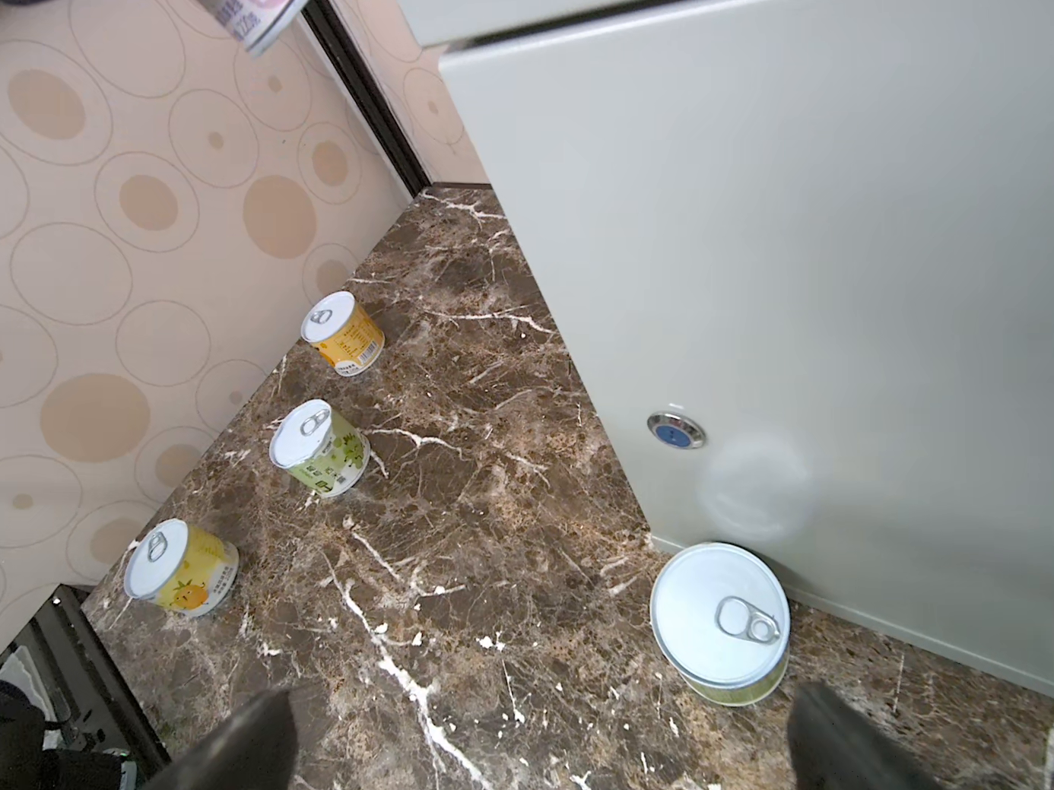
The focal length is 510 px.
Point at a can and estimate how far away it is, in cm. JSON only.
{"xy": [340, 328], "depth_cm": 59.2}
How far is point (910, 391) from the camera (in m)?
0.15
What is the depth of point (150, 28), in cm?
57.6
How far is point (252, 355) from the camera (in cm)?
74.6
